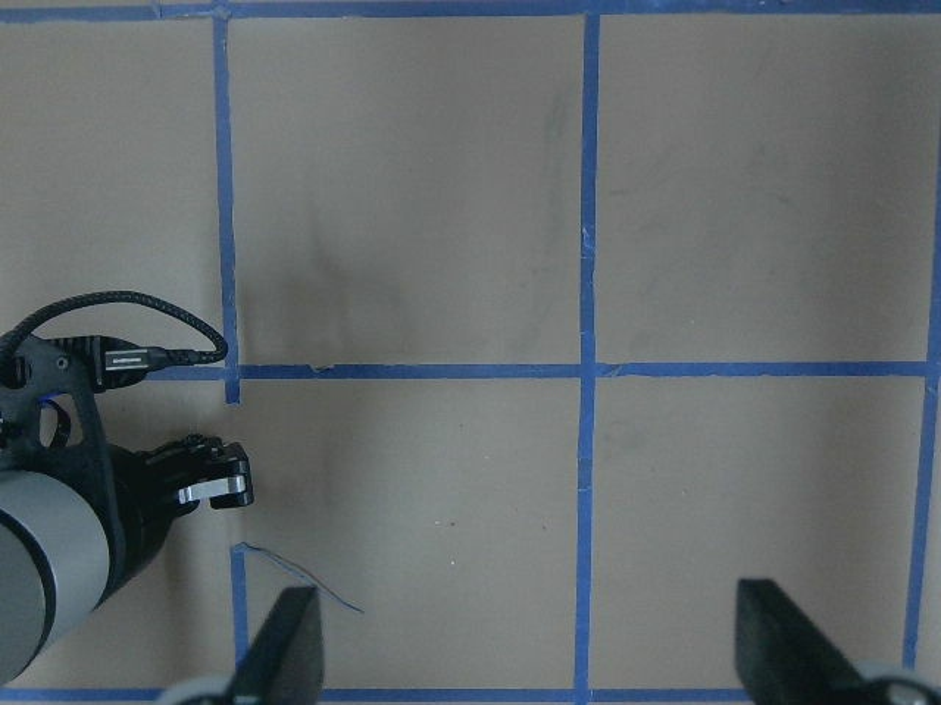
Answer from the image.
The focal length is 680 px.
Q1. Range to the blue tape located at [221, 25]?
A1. approximately 443 mm

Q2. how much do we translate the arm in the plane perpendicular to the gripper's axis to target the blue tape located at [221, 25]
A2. 179 mm to the left, then 241 mm up

